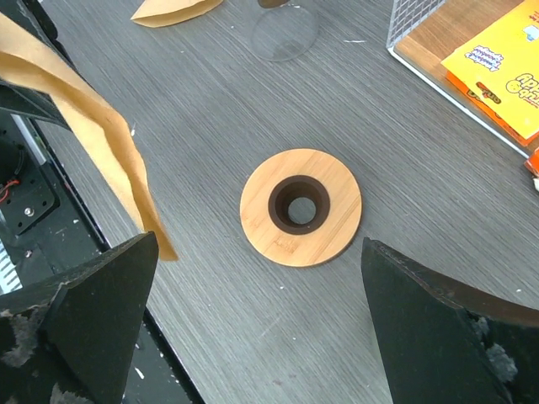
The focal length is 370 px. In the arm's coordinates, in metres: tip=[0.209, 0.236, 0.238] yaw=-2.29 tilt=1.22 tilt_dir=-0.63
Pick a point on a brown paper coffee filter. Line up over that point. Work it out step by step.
Brown paper coffee filter: pixel (5, 48)
Spot straight below the gripper: (314, 293)
Gap right in the image ~ -0.057 m
Gap up in the image ~ 0.044 m
Image right, in the arm's axes = (cos(yaw), sin(yaw)) = (cos(-2.29), sin(-2.29)) = (-0.659, -0.752)
Image up, in the arm's axes = (-sin(yaw), cos(yaw)) = (0.752, -0.659)
Move = gap right * image right + gap up * image up = -0.057 * (-0.659, -0.752) + 0.044 * (0.752, -0.659) = (0.071, 0.014) m
Goal = tip + move = (0.209, 0.236) + (0.071, 0.014) = (0.280, 0.250) m
Length of the move = sqrt(0.071**2 + 0.014**2) = 0.072 m
Lined up already (within 0.02 m)? 0.072 >= 0.02, so no
